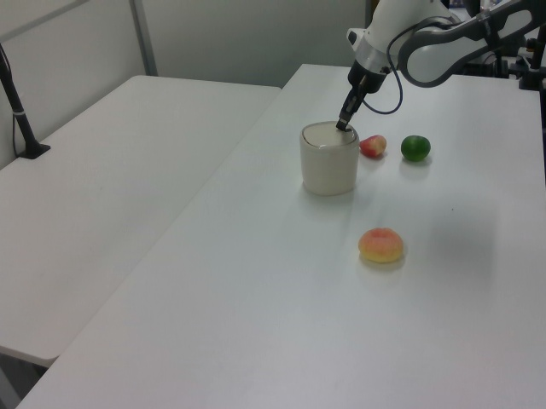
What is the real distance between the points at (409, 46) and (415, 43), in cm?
1.4
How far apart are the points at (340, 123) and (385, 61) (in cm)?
19.8
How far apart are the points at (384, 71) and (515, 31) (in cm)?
26.4
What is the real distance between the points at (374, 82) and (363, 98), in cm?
5.7
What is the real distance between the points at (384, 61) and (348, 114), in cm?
14.3
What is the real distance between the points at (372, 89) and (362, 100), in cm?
4.4
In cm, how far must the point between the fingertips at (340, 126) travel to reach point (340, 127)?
1.6
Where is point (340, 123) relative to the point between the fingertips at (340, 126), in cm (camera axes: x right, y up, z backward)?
-0.3, 0.4, 2.3
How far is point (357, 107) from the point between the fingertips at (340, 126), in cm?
8.0
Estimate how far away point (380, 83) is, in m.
1.090
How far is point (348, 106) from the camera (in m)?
1.111
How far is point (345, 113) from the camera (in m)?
1.133
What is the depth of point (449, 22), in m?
0.957
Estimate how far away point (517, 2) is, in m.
0.831
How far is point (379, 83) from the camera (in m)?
1.088
